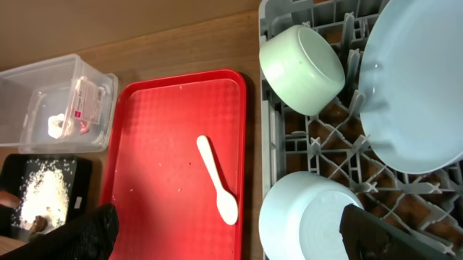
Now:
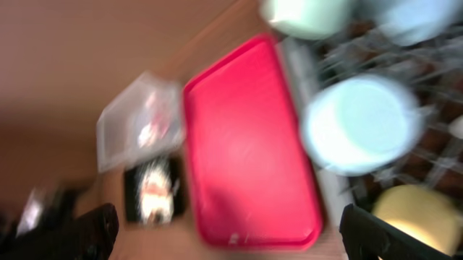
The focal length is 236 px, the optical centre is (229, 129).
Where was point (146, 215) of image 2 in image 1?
[22, 225]
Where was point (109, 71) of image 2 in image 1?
[25, 26]
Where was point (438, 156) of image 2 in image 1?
out of view
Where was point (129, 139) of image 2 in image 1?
[27, 121]
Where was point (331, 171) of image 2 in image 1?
out of view
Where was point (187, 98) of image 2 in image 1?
[125, 101]
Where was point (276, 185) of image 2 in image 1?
[202, 242]
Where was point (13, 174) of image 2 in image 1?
out of view
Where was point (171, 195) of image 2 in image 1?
[67, 210]
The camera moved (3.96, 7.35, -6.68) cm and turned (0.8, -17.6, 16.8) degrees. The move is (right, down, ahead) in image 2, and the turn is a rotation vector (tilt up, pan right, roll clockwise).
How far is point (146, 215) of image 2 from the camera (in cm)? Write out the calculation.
Match in image 1: (22, 225)
Lens distortion: small
Without the rotation = (22, 225) rotated by (-0.8, 17.6, -16.8) degrees = (153, 250)
Disparity in y = 250 - 215 = 35 px
Pixels from centre = 250 - 129 = 121 px
Depth = (focal length × move down - pixels from centre × move ahead) / disparity = (236 × 7.35 - 121 × (-6.68)) / 35 = (1734.6 - (-808.28)) / 35 = 2542.88 / 35 = 72.7 cm
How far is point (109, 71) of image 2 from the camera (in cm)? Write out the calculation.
Match in image 1: (25, 26)
Lens distortion: small
Without the rotation = (25, 26) rotated by (-0.8, 17.6, -16.8) degrees = (112, 91)
Disparity in y = 91 - 71 = 20 px
Pixels from centre = 91 - 129 = -38 px
Depth = (focal length × move down - pixels from centre × move ahead) / disparity = (236 × 7.35 - (-38) × (-6.68)) / 20 = (1734.6 - 253.84) / 20 = 1480.76 / 20 = 74.0 cm
